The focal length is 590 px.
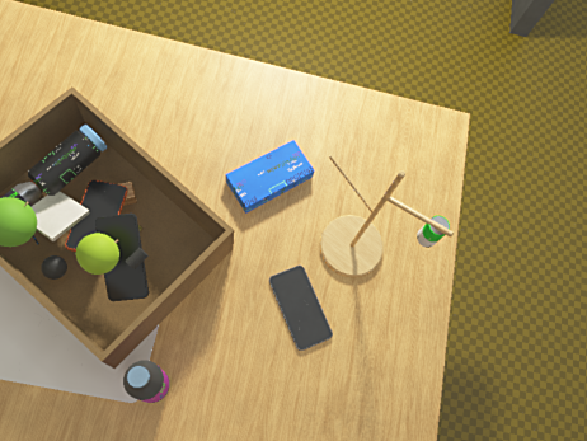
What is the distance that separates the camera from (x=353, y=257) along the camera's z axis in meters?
1.16

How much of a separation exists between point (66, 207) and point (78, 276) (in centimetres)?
12.7

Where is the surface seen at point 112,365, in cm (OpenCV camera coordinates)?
(-30.7, 24.6, 101.6)

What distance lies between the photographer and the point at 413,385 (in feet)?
3.60

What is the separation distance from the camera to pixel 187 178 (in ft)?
3.89

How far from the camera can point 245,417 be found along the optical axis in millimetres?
1049

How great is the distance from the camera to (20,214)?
983mm

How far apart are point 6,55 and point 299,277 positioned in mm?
751

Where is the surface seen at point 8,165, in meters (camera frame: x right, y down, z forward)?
(-0.515, -0.099, 1.090)

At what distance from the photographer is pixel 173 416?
1.04 m

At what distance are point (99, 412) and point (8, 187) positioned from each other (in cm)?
45.5

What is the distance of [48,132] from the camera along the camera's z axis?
1.12m

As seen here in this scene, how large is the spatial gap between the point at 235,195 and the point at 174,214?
0.12 meters

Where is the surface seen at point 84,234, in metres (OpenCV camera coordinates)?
(-0.368, 0.025, 1.058)

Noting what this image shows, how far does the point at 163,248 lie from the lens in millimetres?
1129

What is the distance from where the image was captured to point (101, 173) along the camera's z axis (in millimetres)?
1165

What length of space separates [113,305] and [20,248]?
201 millimetres

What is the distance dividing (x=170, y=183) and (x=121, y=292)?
0.21 m
